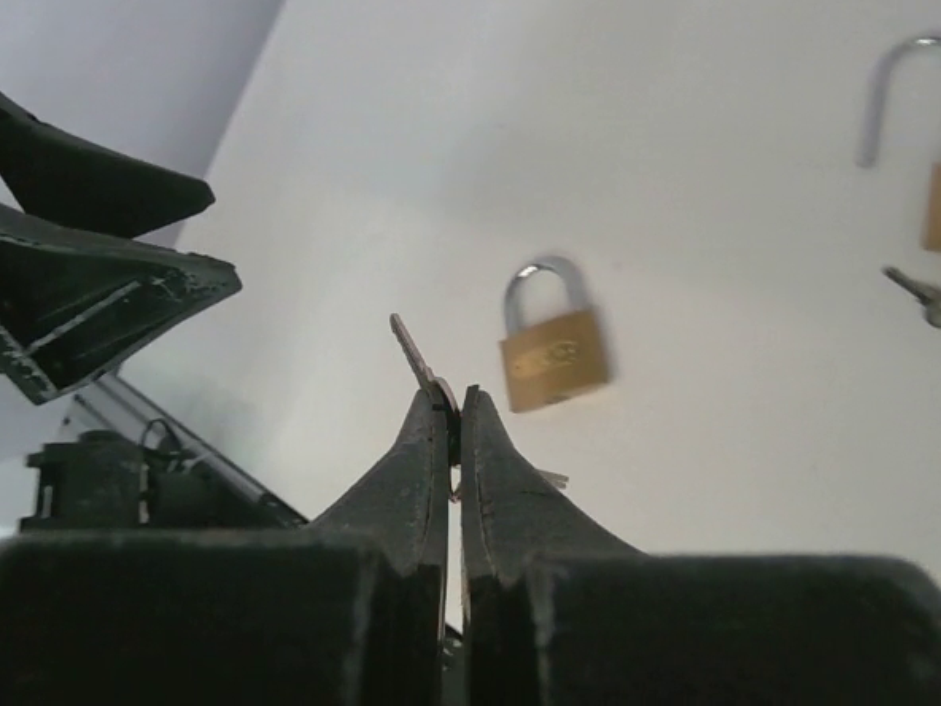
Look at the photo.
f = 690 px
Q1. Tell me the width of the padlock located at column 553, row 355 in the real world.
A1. 0.062 meters

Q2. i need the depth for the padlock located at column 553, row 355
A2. 0.438 meters

